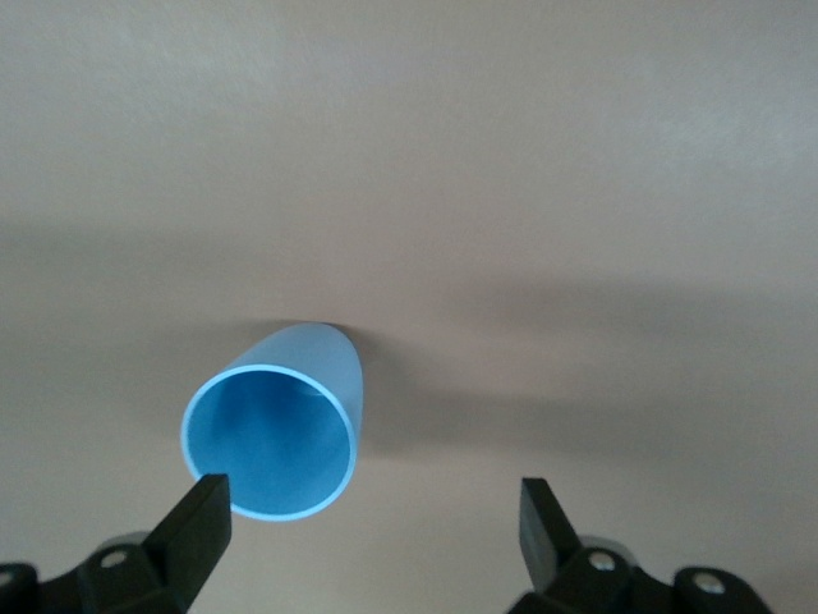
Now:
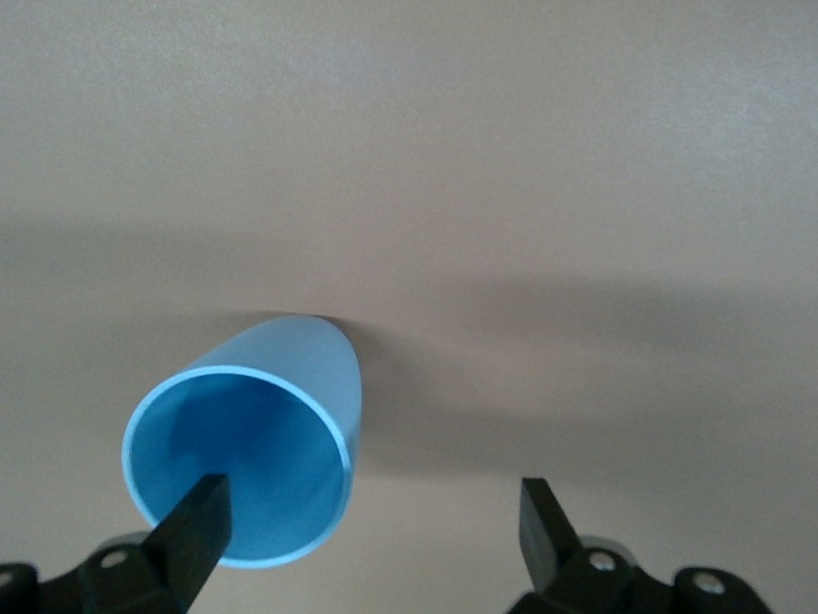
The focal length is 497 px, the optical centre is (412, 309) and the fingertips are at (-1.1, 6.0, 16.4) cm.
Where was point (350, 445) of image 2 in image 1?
[355, 424]
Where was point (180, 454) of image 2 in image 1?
[221, 441]
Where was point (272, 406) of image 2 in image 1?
[291, 394]
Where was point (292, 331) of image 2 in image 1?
[306, 337]
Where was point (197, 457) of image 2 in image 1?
[233, 442]
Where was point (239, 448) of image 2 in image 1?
[264, 430]
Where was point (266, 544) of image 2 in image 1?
[288, 501]
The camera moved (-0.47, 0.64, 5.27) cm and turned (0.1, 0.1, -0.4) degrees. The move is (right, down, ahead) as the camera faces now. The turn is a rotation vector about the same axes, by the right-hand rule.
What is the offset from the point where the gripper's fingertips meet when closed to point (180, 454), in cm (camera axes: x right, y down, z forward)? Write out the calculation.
Match in image 1: (221, 441)
Lens distortion: small
Corrected for the turn = (221, 441) rotated by (-0.1, -0.1, 0.4) degrees = (219, 441)
Shift in x = 219 - 180 = 39 px
Pixels from centre = 219 - 412 = -193 px
Depth = (focal length * move right - pixels from centre * move ahead) / shift = (497 * (-0.47) - (-193) * 5.27) / 39 = (-233.59 - (-1017.11)) / 39 = 783.52 / 39 = 20.1 cm
Right of the camera = (x - centre x) * depth / focal length = (180 - 412) * 20.1 / 497 = -9.4 cm
Down from the camera = (y - centre y) * depth / focal length = (454 - 309) * 20.1 / 497 = 5.9 cm
From the fingertips = (right, down, depth) - fingertips = (-9.4, 5.9, 20.1) - (-1.1, 6.0, 16.4) = (-8.3, -0.1, 3.7) cm
Between the fingers? no
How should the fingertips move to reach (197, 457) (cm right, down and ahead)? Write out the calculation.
Match in image 1: (233, 442)
Lens distortion: small
Corrected for the turn = (233, 442) rotated by (-0.1, -0.1, 0.4) degrees = (231, 442)
Shift in x = 231 - 197 = 34 px
Pixels from centre = 231 - 412 = -181 px
Depth = (focal length * move right - pixels from centre * move ahead) / shift = (497 * (-0.47) - (-181) * 5.27) / 34 = (-233.59 - (-953.87)) / 34 = 720.28 / 34 = 21.2 cm
Right of the camera ≈ -9.3 cm
Down from the camera ≈ 6.4 cm
From the fingertips = (right, down, depth) - fingertips = (-9.3, 6.4, 21.2) - (-1.1, 6.0, 16.4) = (-8.2, 0.4, 4.8) cm
Between the fingers? no
